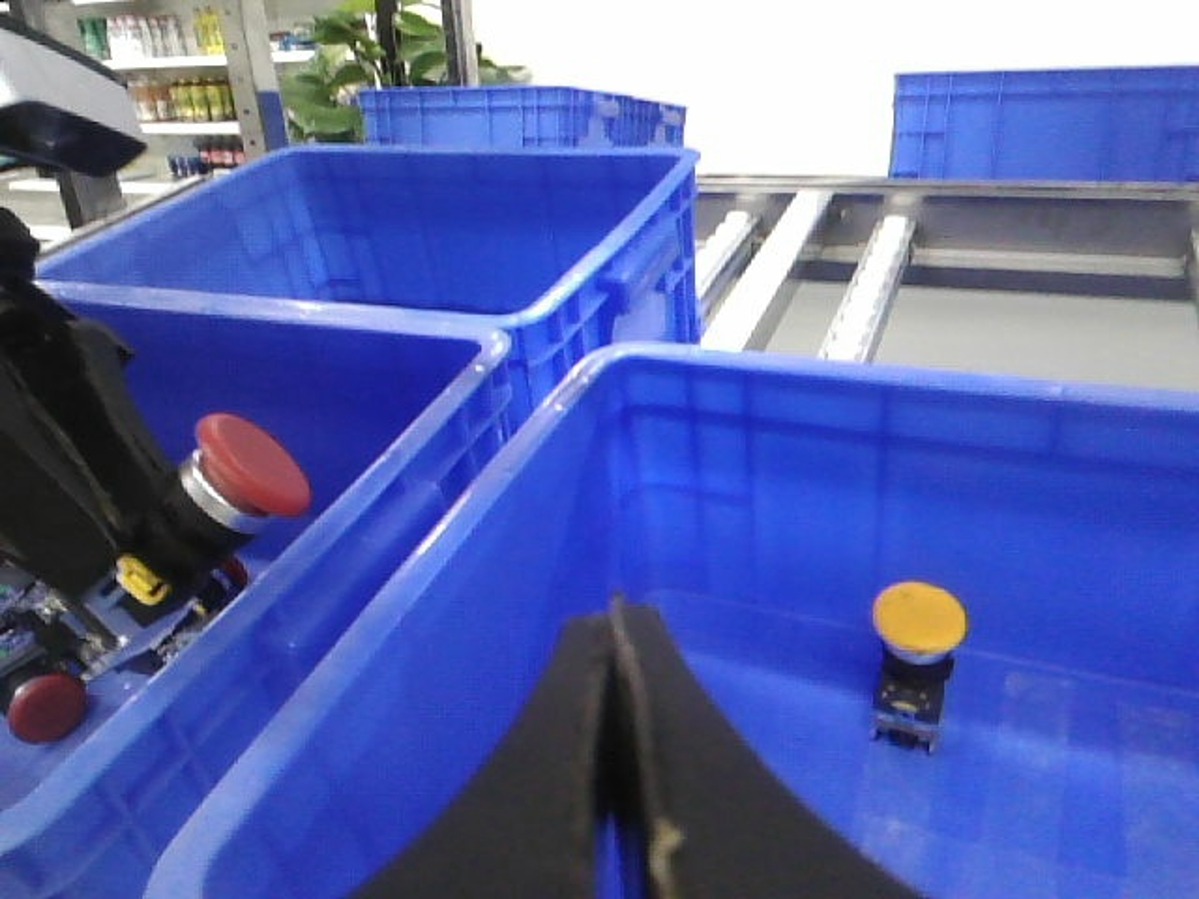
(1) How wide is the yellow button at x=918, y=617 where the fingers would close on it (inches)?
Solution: around 1.5in
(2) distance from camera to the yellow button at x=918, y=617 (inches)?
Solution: around 15.7in
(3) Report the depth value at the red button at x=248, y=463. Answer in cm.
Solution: around 25.0cm
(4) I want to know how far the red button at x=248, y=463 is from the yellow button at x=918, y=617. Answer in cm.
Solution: around 28.5cm
